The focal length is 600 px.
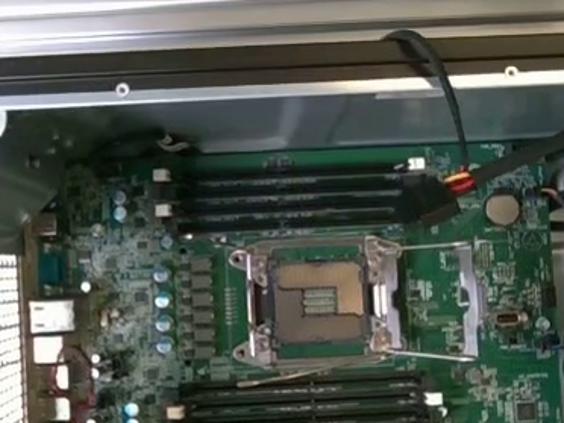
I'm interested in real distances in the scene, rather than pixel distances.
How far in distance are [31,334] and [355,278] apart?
0.19 m

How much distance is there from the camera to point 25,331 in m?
0.31

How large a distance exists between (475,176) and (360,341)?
0.499 ft

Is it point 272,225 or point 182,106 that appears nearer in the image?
point 182,106

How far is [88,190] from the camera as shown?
0.35 metres

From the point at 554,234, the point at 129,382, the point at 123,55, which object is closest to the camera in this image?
the point at 123,55

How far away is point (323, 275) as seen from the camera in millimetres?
355

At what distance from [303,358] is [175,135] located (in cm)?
14.8

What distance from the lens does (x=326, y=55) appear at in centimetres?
21.4

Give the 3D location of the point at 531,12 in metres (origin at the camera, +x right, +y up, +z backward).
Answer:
(0.159, 0.127, -0.393)

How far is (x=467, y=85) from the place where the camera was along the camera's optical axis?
8.47 inches

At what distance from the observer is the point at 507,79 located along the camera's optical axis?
215mm

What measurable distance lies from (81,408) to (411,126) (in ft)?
0.79

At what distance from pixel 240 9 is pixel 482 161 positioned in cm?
17.9

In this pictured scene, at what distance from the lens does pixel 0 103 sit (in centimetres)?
20.8

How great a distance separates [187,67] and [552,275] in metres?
0.27

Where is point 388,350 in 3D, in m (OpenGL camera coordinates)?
(0.062, -0.081, -0.345)

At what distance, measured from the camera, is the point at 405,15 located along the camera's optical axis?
390 mm

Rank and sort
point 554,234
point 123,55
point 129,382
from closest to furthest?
1. point 123,55
2. point 129,382
3. point 554,234

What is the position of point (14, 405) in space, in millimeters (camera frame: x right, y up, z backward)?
(-135, -98, -291)

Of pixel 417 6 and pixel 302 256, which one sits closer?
pixel 302 256

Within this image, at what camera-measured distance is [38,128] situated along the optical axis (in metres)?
0.26

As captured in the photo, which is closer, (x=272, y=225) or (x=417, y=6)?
(x=272, y=225)
